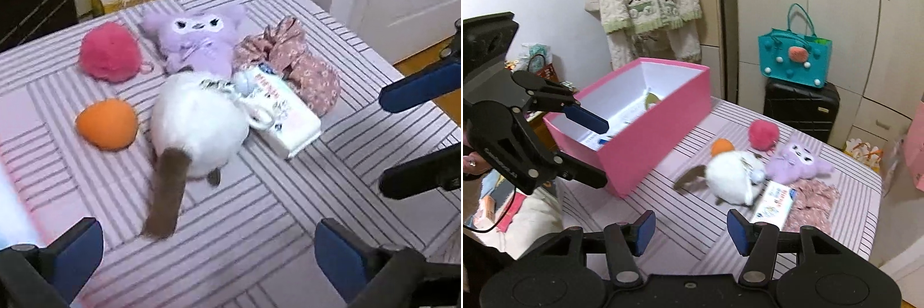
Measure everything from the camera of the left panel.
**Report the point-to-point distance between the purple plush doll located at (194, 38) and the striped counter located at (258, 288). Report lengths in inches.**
9.0 inches.

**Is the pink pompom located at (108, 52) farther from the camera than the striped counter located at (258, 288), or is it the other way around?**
The pink pompom.

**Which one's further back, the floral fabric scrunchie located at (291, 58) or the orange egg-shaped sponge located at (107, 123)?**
The floral fabric scrunchie.

